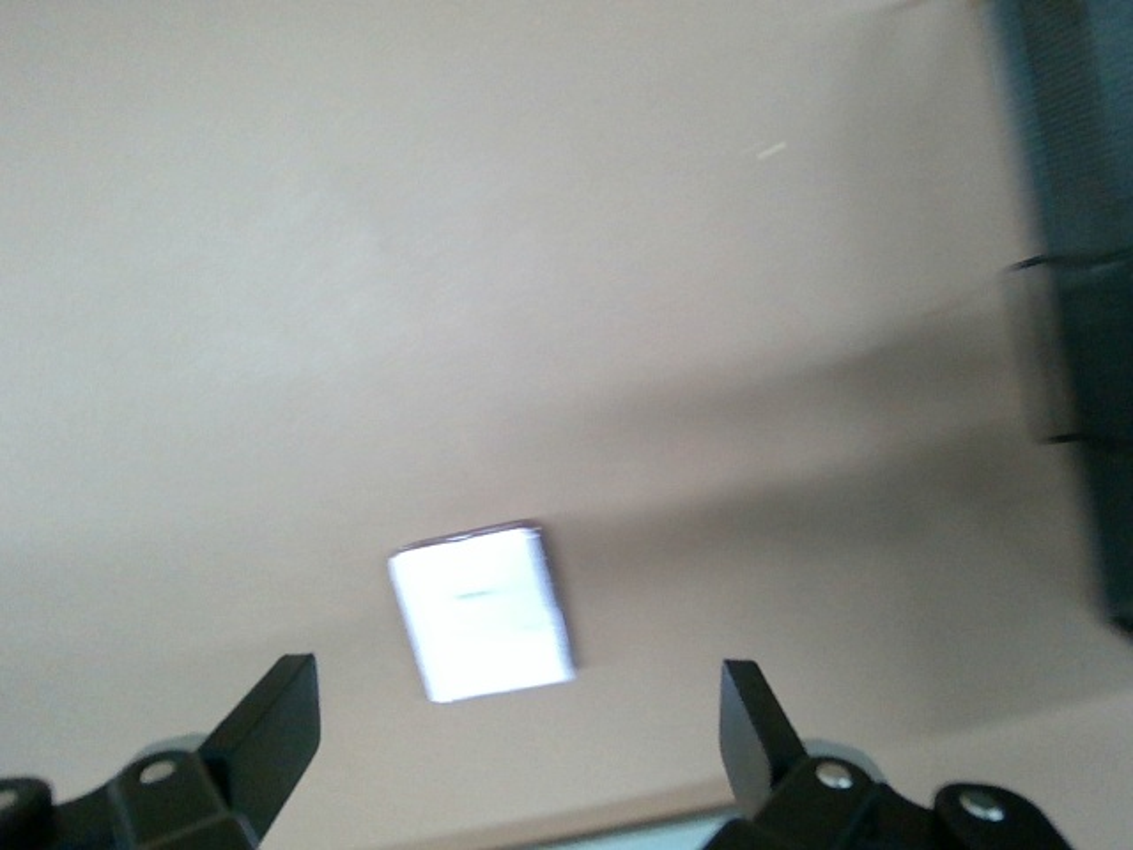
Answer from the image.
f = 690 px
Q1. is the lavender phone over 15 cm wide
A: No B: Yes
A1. A

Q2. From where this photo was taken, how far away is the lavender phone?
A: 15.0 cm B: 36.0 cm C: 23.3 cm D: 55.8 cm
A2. B

